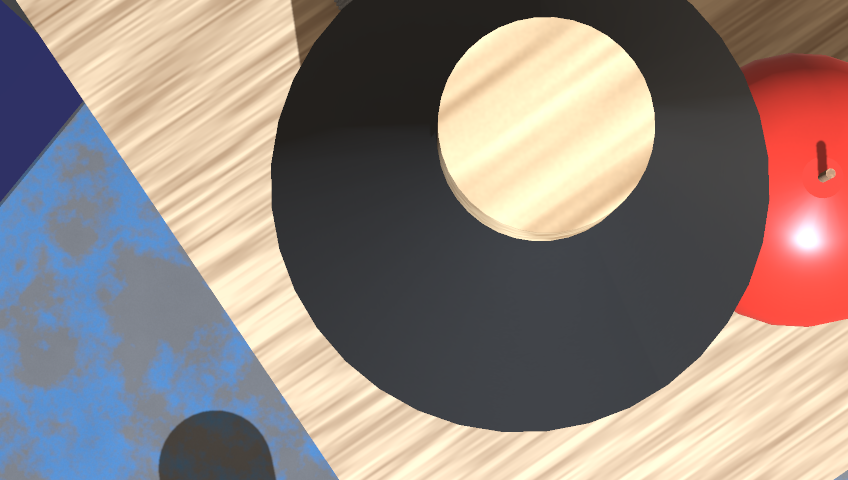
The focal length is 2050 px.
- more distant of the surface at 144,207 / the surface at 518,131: The surface at 144,207
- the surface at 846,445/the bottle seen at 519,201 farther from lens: The surface at 846,445
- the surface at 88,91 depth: 59.6 cm
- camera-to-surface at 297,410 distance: 59.0 cm
